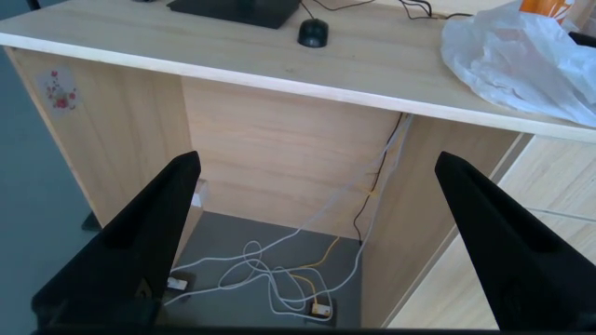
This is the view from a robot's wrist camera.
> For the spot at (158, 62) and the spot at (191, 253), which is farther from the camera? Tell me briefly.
I'd go with the spot at (191, 253).
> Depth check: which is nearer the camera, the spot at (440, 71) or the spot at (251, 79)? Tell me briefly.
The spot at (251, 79) is closer.
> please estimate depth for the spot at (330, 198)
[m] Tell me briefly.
Depth: 1.22 meters.
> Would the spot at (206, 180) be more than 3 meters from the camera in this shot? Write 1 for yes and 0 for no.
0
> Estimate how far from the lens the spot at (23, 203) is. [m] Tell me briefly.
It's about 1.40 meters away.
